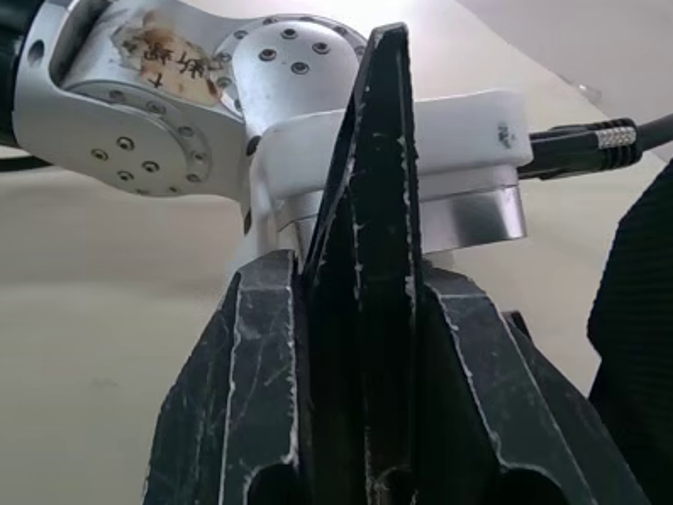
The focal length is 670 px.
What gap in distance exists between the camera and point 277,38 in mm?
212

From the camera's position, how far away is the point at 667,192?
0.09m

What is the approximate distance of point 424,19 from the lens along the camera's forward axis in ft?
1.63

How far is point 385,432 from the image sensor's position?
81 millimetres

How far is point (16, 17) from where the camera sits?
201 millimetres

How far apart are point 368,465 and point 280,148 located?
6.7 cm

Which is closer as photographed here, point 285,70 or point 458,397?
point 458,397

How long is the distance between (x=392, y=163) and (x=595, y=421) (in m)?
0.04

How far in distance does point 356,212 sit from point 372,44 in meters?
0.02

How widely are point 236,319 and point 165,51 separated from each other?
16.1 cm

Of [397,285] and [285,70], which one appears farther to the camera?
[285,70]

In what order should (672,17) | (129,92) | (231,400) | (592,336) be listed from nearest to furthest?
(231,400) < (592,336) < (129,92) < (672,17)

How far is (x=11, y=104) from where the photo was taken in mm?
207

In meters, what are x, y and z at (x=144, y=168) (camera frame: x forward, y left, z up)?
(0.221, 0.065, 0.028)

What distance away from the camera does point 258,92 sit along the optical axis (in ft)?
0.66

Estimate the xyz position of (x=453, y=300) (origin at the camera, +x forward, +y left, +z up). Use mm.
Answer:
(79, -13, -6)

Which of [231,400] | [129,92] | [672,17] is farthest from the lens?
[672,17]

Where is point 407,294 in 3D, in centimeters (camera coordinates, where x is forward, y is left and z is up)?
(7.9, -0.8, -0.5)

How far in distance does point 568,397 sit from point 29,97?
191 mm

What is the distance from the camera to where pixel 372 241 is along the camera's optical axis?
78mm

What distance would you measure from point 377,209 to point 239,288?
1.9cm

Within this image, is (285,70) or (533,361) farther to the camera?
(285,70)

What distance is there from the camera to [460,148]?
116 millimetres
